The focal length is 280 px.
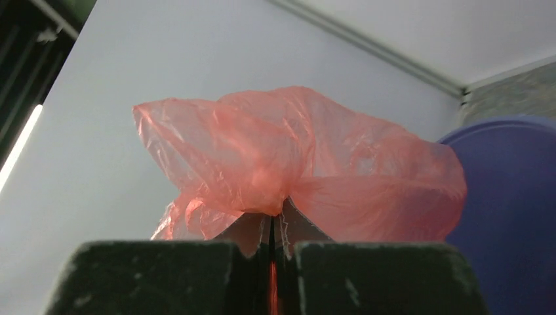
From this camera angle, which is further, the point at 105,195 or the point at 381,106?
the point at 381,106

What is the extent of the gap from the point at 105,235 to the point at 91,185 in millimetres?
115

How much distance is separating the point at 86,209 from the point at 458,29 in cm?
89.5

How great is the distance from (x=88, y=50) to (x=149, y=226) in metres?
0.418

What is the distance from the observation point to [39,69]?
223.5 cm

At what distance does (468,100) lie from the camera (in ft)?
2.413

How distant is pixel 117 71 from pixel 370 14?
60.1 centimetres

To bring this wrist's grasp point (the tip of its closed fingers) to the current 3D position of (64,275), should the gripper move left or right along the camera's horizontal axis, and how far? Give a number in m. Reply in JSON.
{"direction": "left", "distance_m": 0.022}

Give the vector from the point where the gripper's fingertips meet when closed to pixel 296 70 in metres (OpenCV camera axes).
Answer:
(0.053, -0.240, 0.569)

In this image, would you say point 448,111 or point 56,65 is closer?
point 448,111

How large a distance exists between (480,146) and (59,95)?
2.554ft

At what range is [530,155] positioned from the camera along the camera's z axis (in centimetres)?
26.6

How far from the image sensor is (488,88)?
66.7 centimetres

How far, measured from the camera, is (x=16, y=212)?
0.599m

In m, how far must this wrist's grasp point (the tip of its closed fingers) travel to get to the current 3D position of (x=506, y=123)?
0.253

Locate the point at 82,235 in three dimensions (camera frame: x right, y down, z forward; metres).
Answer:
(-0.426, 0.168, 0.616)

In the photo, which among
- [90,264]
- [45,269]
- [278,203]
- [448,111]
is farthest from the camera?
[448,111]

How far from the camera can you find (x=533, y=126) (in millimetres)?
241

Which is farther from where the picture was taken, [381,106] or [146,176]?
[381,106]

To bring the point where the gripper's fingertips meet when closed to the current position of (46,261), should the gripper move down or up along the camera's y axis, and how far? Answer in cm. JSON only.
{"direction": "down", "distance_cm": 20.5}

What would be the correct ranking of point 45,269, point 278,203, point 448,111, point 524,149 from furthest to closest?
point 448,111, point 45,269, point 524,149, point 278,203

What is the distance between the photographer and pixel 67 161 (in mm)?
619

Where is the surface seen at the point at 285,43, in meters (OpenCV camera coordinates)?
(0.023, -0.290, 0.714)

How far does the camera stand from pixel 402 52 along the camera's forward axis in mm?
743

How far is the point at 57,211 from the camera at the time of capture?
0.612 m

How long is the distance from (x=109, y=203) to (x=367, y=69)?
713 mm

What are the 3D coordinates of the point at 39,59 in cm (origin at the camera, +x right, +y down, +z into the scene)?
(-189.2, -78.9, 223.7)
